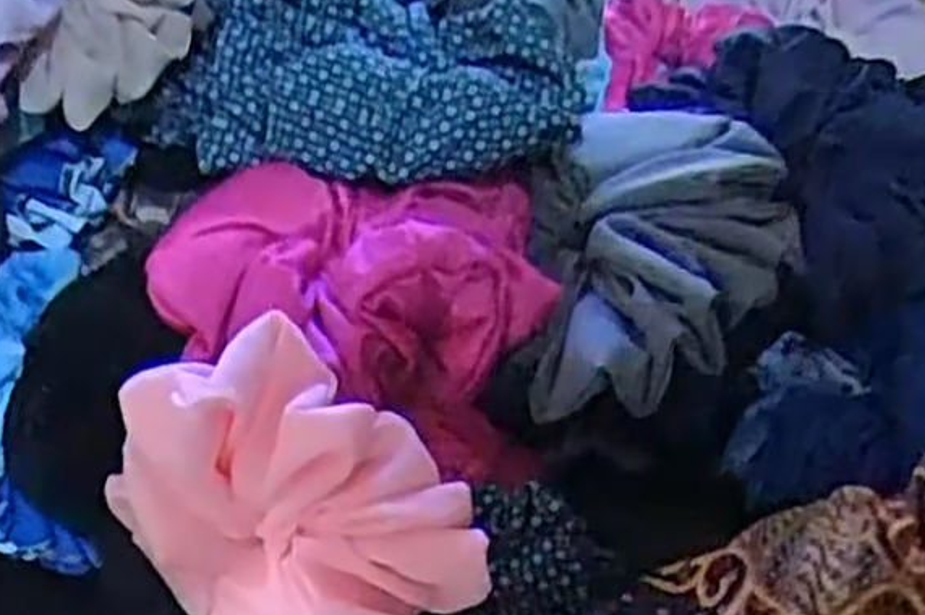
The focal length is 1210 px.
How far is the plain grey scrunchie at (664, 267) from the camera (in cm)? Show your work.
Edges: (644, 110), (644, 419)
True span ≈ 10.3 cm
Span in pixels = 419 - 110 = 309 px
Depth = focal length × true span / span in pixels = 1210 × 10.3 / 309 = 40.3 cm
